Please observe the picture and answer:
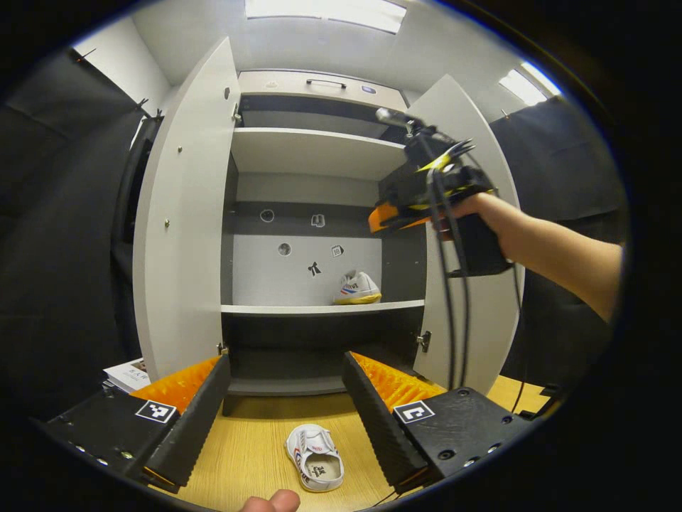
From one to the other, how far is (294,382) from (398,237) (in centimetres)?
49.4

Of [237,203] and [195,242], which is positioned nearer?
[195,242]

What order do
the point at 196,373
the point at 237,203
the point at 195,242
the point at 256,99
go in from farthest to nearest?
1. the point at 237,203
2. the point at 256,99
3. the point at 195,242
4. the point at 196,373

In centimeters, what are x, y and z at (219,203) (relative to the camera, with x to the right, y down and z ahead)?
(-21.7, -11.1, 36.2)

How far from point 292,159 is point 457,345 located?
0.65 m

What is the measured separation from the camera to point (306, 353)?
21.79 inches

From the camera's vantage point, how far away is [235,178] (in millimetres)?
575

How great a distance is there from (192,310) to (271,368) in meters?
0.31

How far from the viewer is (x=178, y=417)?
5.1 cm

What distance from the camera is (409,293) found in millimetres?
561

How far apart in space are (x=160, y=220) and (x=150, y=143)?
1.07 metres

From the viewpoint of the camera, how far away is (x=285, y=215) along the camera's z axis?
0.67 metres

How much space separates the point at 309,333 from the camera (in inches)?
24.64

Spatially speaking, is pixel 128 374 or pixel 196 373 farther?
pixel 128 374

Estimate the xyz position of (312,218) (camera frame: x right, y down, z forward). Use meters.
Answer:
(-0.086, -0.131, 0.687)

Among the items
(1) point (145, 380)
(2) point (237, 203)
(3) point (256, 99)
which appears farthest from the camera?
(2) point (237, 203)

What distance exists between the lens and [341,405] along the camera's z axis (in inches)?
17.91

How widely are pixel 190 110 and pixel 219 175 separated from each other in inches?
7.09

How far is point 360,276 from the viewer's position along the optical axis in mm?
467

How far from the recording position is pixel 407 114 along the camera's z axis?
512 millimetres

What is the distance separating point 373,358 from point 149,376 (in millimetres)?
526

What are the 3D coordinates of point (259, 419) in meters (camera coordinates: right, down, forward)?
(-0.156, 0.419, 0.359)

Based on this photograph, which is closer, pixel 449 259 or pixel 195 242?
pixel 195 242
